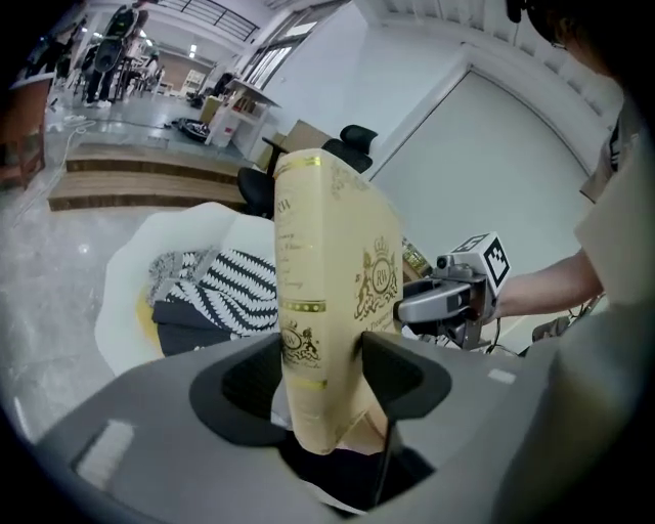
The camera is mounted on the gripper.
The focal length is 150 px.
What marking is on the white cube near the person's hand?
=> The cube has black-and-white square marker patterns on its faces.
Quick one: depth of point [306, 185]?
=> Maybe 8.0 centimetres.
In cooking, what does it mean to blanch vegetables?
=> Boil briefly, then cool quickly
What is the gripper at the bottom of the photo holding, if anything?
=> It is holding a cream-coloured, book-shaped box with gold decoration.
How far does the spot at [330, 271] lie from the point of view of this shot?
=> 8.4 centimetres, roughly.
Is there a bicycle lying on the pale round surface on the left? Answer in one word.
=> No
